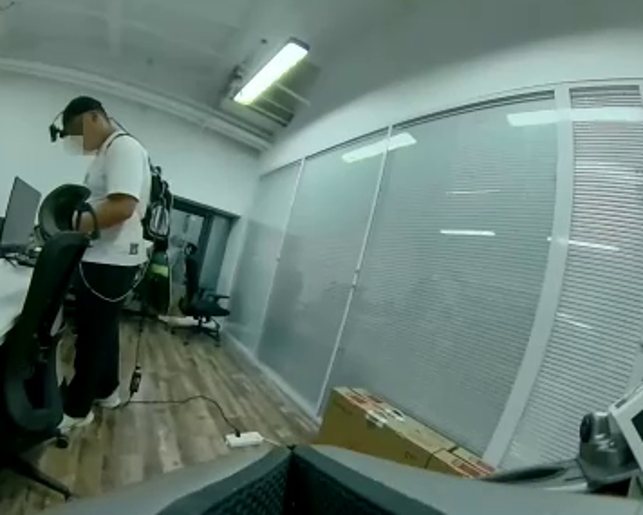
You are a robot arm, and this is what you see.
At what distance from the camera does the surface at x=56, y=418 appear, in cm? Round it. 54
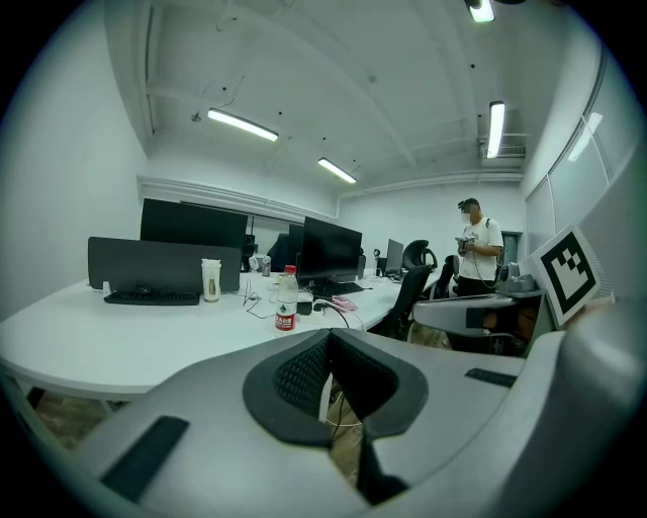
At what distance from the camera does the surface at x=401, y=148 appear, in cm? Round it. 266
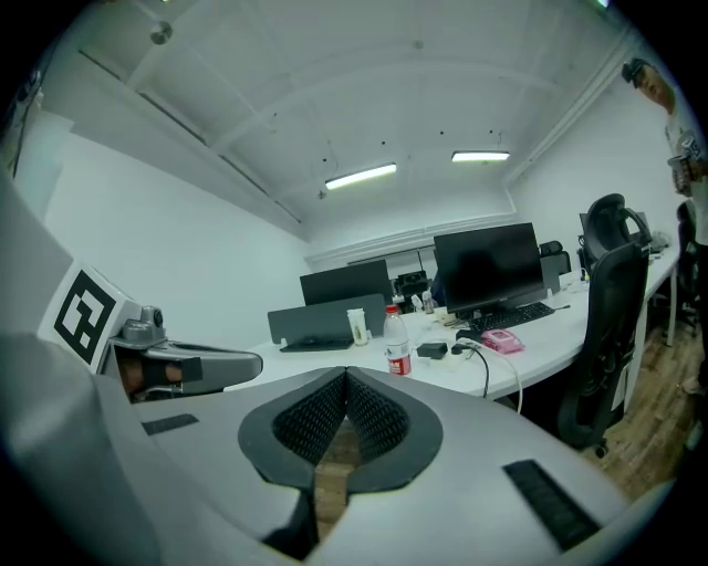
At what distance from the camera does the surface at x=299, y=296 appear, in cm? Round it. 296
